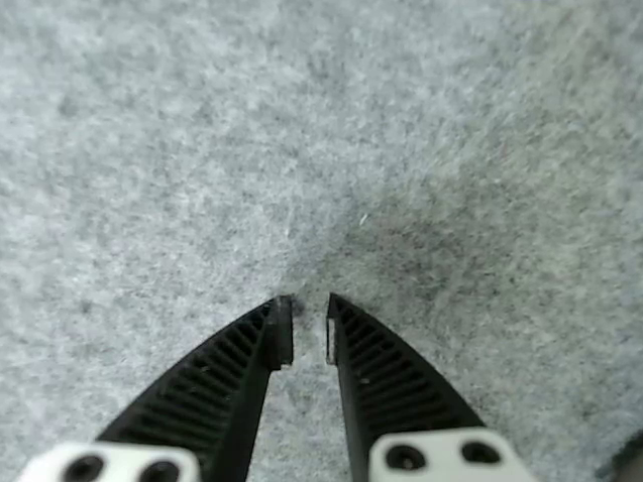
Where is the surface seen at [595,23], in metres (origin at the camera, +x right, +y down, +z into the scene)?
(0.063, -0.050, 0.107)

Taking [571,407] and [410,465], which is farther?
[571,407]

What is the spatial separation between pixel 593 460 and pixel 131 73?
187 millimetres

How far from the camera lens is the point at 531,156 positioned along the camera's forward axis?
11.9cm

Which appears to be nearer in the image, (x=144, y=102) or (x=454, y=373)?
(x=144, y=102)

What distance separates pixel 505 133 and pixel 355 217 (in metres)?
0.04

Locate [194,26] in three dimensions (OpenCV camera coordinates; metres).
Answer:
(-0.029, -0.049, 0.104)

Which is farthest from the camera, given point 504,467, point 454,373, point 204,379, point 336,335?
point 454,373

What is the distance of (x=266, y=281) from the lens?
13.1cm

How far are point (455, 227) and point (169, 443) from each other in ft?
0.29

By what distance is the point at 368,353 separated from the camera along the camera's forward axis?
0.337 ft

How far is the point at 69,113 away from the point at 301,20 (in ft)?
0.20

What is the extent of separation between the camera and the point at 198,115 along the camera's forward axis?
4.41 inches

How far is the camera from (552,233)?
0.13 metres

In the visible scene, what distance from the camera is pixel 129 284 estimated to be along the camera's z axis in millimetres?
130

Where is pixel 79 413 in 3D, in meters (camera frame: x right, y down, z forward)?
(-0.078, 0.056, 0.147)

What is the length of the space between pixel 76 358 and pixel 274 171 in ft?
0.28

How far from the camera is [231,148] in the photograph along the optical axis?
115 mm

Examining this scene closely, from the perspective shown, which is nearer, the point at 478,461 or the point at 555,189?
the point at 478,461

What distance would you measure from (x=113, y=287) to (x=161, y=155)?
0.04m

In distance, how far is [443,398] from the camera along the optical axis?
3.50 inches

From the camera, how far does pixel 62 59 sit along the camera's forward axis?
0.347 ft

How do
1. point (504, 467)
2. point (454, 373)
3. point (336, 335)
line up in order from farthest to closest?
point (454, 373)
point (336, 335)
point (504, 467)
